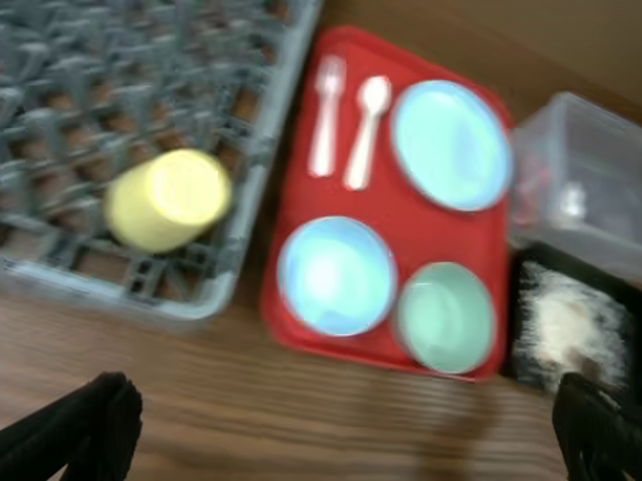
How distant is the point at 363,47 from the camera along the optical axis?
56.2cm

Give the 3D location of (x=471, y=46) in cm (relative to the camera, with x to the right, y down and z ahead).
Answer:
(22.9, -29.6, 64.4)

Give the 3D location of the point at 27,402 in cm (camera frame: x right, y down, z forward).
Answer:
(-23.5, 13.0, 35.9)

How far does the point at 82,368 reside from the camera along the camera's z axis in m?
0.38

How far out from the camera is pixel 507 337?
520 mm

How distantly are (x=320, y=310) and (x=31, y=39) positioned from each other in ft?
1.22

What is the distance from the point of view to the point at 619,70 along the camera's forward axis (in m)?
0.70

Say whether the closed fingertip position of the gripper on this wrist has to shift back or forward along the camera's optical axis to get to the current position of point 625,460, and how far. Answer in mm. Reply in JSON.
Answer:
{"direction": "back", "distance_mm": 26}

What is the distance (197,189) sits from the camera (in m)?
0.31

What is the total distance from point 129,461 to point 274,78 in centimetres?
36.8

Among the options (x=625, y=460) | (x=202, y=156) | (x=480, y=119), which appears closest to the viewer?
(x=625, y=460)

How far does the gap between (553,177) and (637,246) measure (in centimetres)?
14.3

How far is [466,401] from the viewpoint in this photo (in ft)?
1.62

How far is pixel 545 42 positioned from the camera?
67.4 cm

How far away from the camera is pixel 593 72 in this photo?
2.339ft

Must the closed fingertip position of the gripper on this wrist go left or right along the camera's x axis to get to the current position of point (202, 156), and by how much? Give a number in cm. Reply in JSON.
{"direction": "left", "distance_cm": 9.0}

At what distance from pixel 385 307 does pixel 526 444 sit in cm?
26.8

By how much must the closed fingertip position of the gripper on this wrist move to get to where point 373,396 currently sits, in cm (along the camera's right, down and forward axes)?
(5.2, 13.2, 36.2)

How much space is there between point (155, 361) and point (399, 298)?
0.842 ft

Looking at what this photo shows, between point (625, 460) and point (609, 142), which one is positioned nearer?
point (625, 460)

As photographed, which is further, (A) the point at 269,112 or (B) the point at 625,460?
(A) the point at 269,112

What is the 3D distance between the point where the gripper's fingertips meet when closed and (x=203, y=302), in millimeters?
251

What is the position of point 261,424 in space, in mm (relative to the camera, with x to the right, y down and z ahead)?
(-56, 174, 413)

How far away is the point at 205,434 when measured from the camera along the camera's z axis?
1.298 ft

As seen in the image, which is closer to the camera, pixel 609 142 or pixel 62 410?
pixel 62 410

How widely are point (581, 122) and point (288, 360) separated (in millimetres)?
498

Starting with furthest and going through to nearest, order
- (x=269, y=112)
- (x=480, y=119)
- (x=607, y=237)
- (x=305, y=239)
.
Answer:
1. (x=480, y=119)
2. (x=607, y=237)
3. (x=305, y=239)
4. (x=269, y=112)
